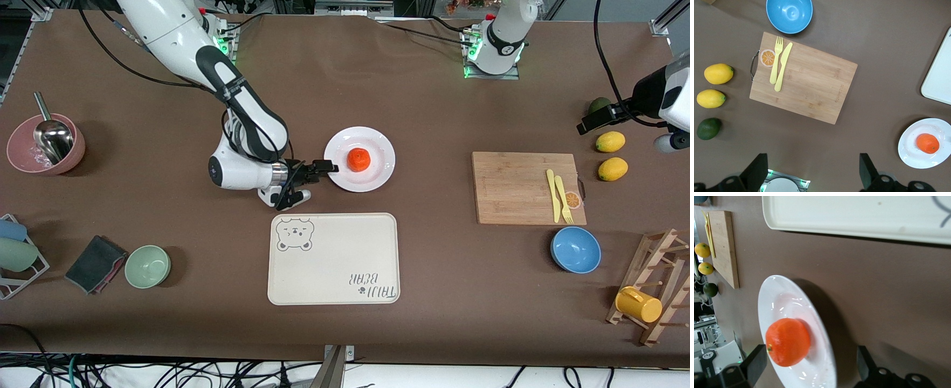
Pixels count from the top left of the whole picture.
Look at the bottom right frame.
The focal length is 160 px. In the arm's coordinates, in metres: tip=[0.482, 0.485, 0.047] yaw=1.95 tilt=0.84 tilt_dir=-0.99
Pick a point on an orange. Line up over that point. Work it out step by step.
Orange: pixel (788, 341)
Going straight down, the gripper lands at: (824, 342)
Offset right in the image ≈ -0.062 m
Offset up in the image ≈ -0.024 m
Image right, in the arm's axes = (cos(yaw), sin(yaw)) = (cos(1.95), sin(1.95)) = (-0.370, 0.929)
Image up, in the arm's axes = (-sin(yaw), cos(yaw)) = (-0.929, -0.370)
Move = offset right × image right + offset up × image up = -0.062 × (-0.370, 0.929) + (-0.024) × (-0.929, -0.370) = (0.045, -0.049) m
Target = tip + move = (0.482, 0.485) + (0.045, -0.049) = (0.527, 0.436) m
Distance to move = √(0.045² + (-0.049)²) = 0.067 m
Lined up before moving (within 0.02 m)? 0.067 ≥ 0.02, so no
